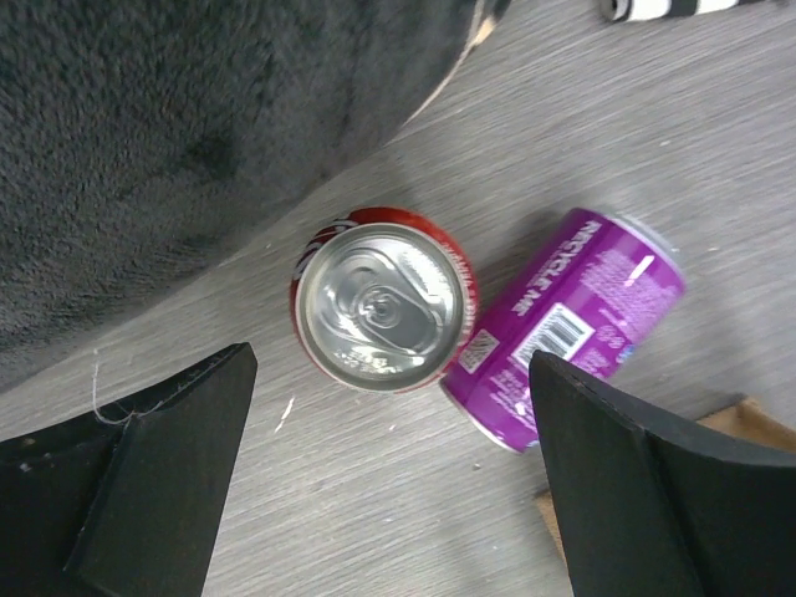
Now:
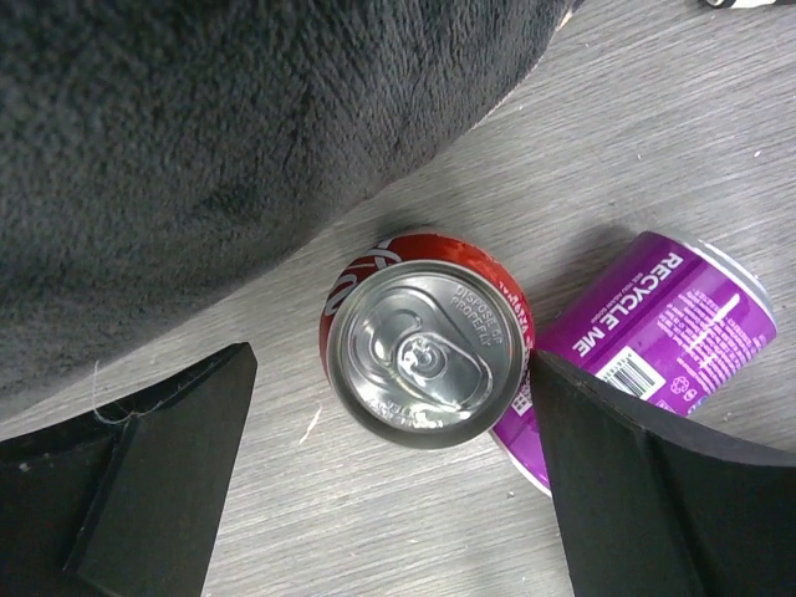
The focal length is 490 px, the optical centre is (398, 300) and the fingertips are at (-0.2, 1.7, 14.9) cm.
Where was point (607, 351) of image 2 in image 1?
[541, 308]
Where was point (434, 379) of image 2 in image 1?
[391, 328]
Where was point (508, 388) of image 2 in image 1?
[454, 334]
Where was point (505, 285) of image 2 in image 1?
[450, 246]
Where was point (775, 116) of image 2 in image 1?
[676, 110]
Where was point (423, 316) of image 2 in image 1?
[378, 272]
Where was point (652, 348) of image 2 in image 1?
[579, 303]
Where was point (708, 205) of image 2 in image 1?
[629, 189]
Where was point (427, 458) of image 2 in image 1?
[397, 437]
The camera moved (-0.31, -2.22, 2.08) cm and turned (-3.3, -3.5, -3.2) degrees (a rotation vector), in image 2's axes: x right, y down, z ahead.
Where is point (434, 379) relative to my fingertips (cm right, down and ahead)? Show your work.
Same point in image 1: (391, 328)
Lens distortion: small
Corrected for the turn = (391, 328) rotated by (3.3, 3.5, 3.2) degrees = (420, 300)
Shift in y = 300 - 379 = -79 px
Pixels from centre = 300 - 300 = 0 px
Depth = (focal length × move down - pixels from centre × move ahead) / shift = (490 × (-2.22) - 0 × 2.08) / (-79) = (-1087.8 - 0) / (-79) = -1087.8 / (-79) = 13.8 cm
Right of the camera = (x - centre x) × depth / focal length = (434 - 398) × 13.8 / 490 = 1.0 cm
Down from the camera = (y - centre y) × depth / focal length = (379 - 300) × 13.8 / 490 = 2.2 cm
From the fingertips = (right, down, depth) - fingertips = (1.0, 2.2, 13.8) - (-0.2, 1.7, 14.9) = (1.2, 0.5, -1.1) cm
Between the fingers? yes
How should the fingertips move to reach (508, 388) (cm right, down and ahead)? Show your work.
Same point in image 1: (454, 334)
Lens distortion: small
Corrected for the turn = (454, 334) rotated by (3.3, 3.5, 3.2) degrees = (483, 310)
Shift in y = 310 - 388 = -78 px
Pixels from centre = 310 - 300 = 10 px
Depth = (focal length × move down - pixels from centre × move ahead) / shift = (490 × (-2.22) - 10 × 2.08) / (-78) = (-1087.8 - 20.8) / (-78) = -1108.6 / (-78) = 14.2 cm
Right of the camera = (x - centre x) × depth / focal length = (508 - 398) × 14.2 / 490 = 3.2 cm
Down from the camera = (y - centre y) × depth / focal length = (388 - 300) × 14.2 / 490 = 2.6 cm
From the fingertips = (right, down, depth) - fingertips = (3.2, 2.6, 14.2) - (-0.2, 1.7, 14.9) = (3.4, 0.9, -0.7) cm
Between the fingers? maybe
